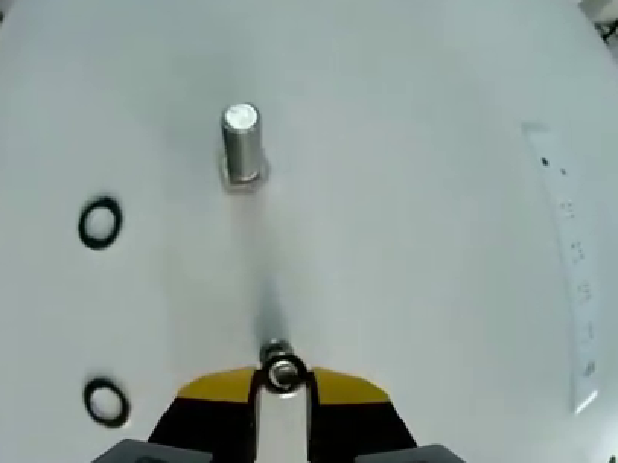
What's the 3D distance the small washer at pixel (282, 370) to the large bolt at pixel (241, 143)? Answer in a sentence.

The 3D distance between the small washer at pixel (282, 370) and the large bolt at pixel (241, 143) comes to 106 mm.

Which is further off, the small washer at pixel (282, 370) or the large bolt at pixel (241, 143)? Answer in a sentence.

Between the small washer at pixel (282, 370) and the large bolt at pixel (241, 143), the one lying at greater depth is the large bolt.

How far off is the spot at pixel (324, 351) from whoever took this picture? Answer in a sentence.

The range from the camera to the spot at pixel (324, 351) is 189 mm.

Is the camera more than 100 mm away from the spot at pixel (121, 191)? Yes or no?

yes

Depth of the spot at pixel (367, 61) minus depth of the spot at pixel (79, 410)? Answer in a sentence.

The front-to-back separation from the spot at pixel (79, 410) back to the spot at pixel (367, 61) is 93 mm.

